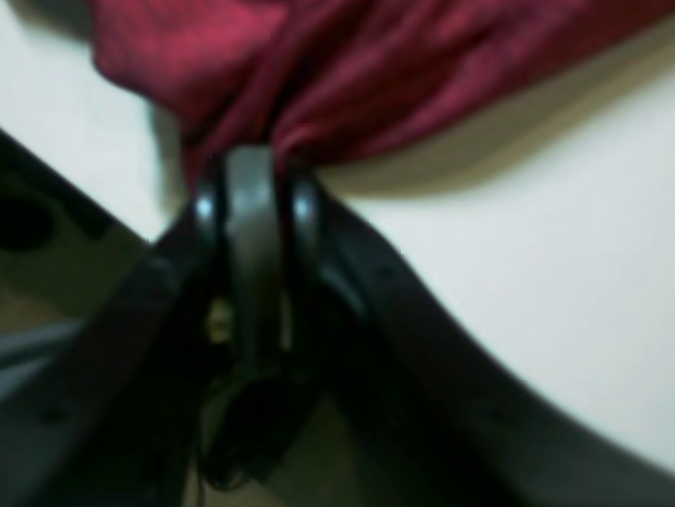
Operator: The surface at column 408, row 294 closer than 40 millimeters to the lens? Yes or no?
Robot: No
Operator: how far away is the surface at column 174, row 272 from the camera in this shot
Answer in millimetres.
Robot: 81
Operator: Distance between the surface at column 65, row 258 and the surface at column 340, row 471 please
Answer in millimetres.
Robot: 562
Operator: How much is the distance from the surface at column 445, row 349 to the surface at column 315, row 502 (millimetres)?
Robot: 845
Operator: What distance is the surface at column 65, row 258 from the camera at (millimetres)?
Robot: 871
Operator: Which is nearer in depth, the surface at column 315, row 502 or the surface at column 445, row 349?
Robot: surface at column 445, row 349
